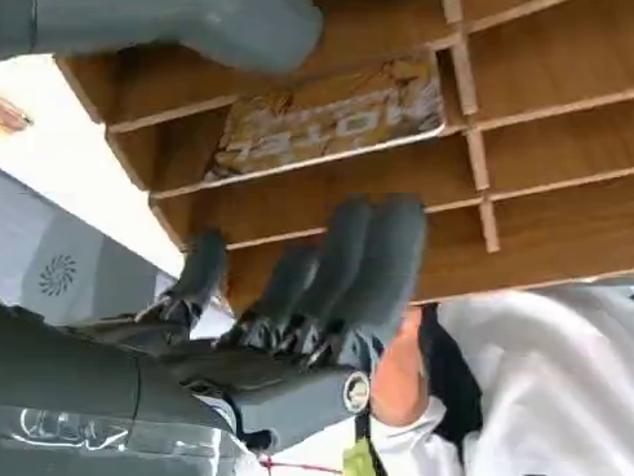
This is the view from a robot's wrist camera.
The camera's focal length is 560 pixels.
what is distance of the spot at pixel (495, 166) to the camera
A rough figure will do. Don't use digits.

seventeen centimetres

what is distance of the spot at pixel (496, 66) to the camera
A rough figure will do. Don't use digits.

fifteen centimetres

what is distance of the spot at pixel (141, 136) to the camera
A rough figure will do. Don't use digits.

seventeen centimetres

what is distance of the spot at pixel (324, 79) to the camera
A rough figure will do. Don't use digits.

fourteen centimetres

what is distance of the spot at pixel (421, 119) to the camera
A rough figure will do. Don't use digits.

eleven centimetres

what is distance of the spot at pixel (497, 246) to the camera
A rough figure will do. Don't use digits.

eighteen centimetres

